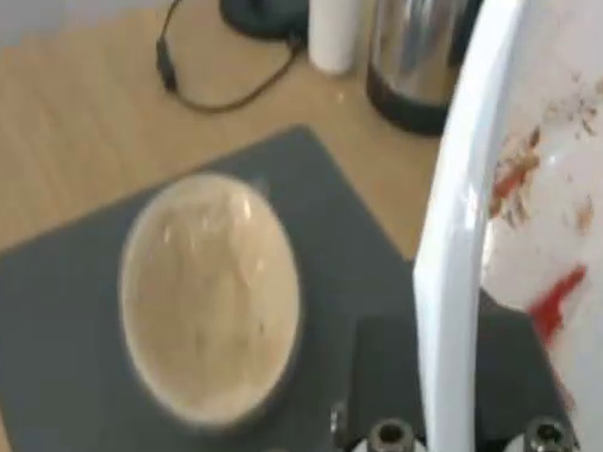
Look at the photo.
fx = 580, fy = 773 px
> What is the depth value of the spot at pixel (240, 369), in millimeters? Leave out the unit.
530
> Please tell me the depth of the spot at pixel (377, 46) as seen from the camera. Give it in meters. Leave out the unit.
0.759
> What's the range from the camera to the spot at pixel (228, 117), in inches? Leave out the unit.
30.3
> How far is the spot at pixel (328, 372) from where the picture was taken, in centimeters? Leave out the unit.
55.7
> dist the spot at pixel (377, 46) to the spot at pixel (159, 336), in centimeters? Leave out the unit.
40.6
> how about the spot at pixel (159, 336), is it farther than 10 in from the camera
yes
